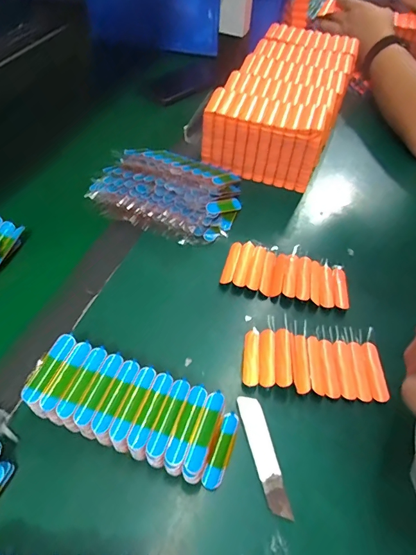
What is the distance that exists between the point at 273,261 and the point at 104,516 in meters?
0.308

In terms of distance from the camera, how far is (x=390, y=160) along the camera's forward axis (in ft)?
2.063

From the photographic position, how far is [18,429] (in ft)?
1.128

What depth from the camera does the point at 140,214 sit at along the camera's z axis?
19.89 inches

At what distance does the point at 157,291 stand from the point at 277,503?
23.8 cm

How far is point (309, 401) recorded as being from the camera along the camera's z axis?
0.377 m

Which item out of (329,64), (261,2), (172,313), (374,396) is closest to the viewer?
(374,396)

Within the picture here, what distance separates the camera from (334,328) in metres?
0.429

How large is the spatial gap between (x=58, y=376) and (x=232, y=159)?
1.222 feet

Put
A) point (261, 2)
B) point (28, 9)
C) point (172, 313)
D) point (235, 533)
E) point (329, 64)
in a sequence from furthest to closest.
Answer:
point (28, 9) → point (261, 2) → point (329, 64) → point (172, 313) → point (235, 533)

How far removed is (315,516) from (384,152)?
1.780 ft

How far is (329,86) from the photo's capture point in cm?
59.7

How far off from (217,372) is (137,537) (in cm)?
14.9

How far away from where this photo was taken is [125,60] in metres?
0.866

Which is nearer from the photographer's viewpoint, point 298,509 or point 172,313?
point 298,509

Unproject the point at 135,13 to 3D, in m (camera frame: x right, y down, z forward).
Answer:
(-0.145, -0.526, 0.807)

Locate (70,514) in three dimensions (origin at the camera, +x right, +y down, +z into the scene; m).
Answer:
(-0.105, 0.181, 0.308)

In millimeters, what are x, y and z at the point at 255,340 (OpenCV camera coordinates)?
(48, 64, 409)

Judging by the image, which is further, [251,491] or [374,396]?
[374,396]

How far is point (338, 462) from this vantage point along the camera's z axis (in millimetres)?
348

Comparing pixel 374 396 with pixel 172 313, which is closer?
pixel 374 396

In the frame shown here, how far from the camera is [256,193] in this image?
59.8 centimetres

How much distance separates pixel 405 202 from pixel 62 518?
569 millimetres
